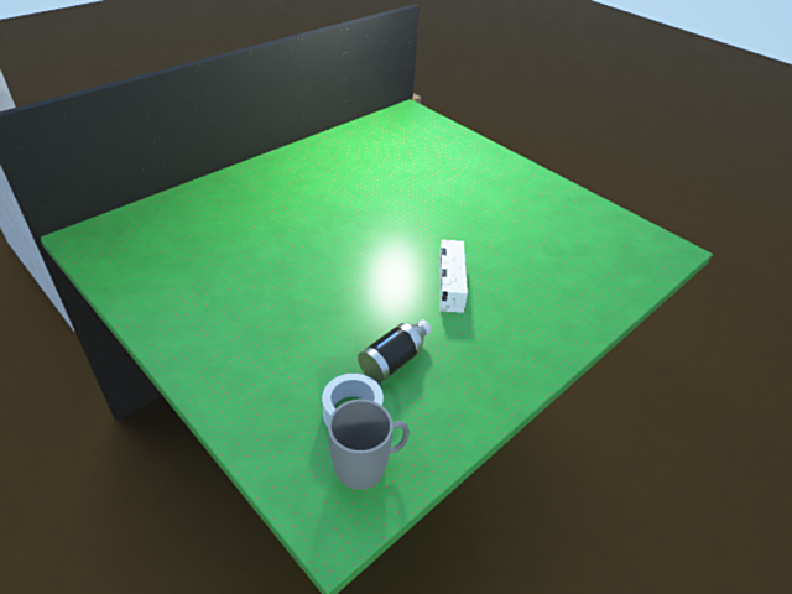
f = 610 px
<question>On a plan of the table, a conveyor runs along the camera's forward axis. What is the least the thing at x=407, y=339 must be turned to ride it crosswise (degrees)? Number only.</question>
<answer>47</answer>
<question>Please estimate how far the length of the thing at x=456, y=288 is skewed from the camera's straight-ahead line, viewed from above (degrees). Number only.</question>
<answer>1</answer>
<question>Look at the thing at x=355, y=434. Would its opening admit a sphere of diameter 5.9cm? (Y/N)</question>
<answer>Y</answer>
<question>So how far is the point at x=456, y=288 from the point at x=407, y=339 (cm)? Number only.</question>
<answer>18.5</answer>
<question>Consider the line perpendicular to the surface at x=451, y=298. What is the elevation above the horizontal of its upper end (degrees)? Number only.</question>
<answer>1</answer>
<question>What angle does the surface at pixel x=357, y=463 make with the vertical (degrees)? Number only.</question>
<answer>1</answer>
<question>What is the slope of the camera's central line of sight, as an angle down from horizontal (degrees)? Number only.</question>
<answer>43</answer>
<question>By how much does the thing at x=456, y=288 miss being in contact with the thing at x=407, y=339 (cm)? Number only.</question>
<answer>8.4</answer>
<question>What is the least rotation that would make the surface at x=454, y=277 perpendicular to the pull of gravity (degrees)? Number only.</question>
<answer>0</answer>
